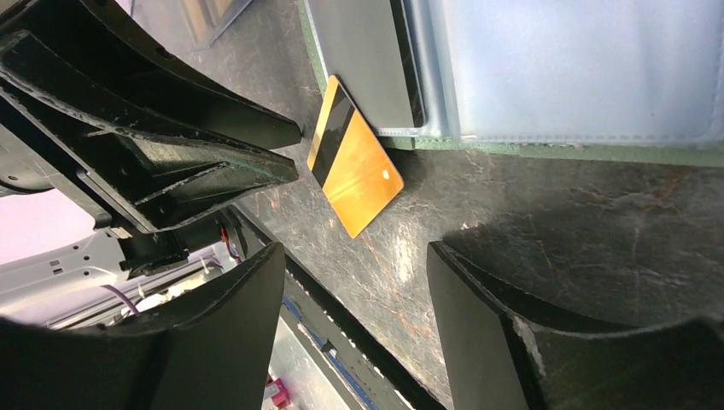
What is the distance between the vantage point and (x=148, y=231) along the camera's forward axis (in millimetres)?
191

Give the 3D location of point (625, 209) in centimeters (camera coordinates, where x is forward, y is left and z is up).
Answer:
(8.5, -6.1, -0.1)

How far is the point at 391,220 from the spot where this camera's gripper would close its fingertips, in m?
0.030

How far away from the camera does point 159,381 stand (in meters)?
0.056

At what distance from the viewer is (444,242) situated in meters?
0.145

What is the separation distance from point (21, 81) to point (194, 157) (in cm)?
6.6

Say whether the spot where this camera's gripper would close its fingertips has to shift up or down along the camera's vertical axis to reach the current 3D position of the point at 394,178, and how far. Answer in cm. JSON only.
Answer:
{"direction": "up", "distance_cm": 2.8}

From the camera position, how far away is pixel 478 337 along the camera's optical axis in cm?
8.9

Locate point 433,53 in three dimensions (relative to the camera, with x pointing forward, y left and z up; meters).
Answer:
(0.104, -0.021, 0.043)

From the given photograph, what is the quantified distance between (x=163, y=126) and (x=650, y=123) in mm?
171

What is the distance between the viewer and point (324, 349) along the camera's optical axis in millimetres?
351

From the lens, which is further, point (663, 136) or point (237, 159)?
point (237, 159)

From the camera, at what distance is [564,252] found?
4.02 inches

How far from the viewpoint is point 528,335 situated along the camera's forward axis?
62mm

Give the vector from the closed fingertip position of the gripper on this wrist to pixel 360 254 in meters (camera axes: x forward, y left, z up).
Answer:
(0.065, -0.001, -0.010)

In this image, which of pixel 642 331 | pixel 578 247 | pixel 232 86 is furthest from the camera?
pixel 232 86

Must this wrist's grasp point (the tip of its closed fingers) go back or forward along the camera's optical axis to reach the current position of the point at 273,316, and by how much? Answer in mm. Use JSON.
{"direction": "back", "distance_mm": 24}

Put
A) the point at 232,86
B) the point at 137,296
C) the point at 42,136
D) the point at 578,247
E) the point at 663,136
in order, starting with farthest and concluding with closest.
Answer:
1. the point at 137,296
2. the point at 232,86
3. the point at 42,136
4. the point at 578,247
5. the point at 663,136

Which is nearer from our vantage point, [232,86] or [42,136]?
[42,136]

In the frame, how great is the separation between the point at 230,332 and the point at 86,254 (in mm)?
467

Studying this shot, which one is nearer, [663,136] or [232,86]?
[663,136]

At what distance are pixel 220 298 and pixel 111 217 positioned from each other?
13.6cm

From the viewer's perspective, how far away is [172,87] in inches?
7.24

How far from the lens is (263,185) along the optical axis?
19.9 centimetres

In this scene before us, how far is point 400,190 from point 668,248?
0.307 feet

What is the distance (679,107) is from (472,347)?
0.217 feet

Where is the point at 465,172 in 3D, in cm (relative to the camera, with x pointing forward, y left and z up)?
(12.2, -3.5, 1.1)
